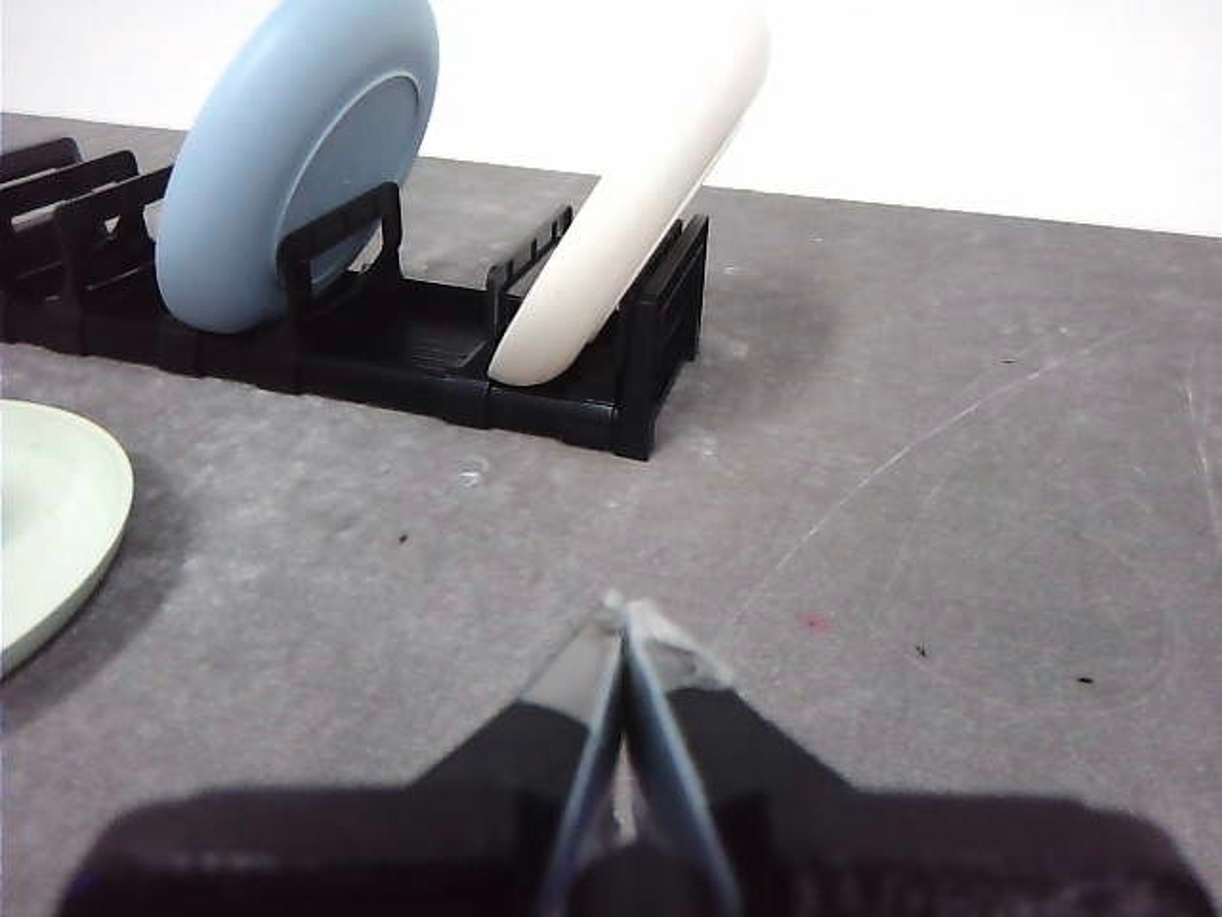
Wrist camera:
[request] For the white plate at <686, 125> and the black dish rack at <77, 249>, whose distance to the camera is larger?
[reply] The black dish rack is further.
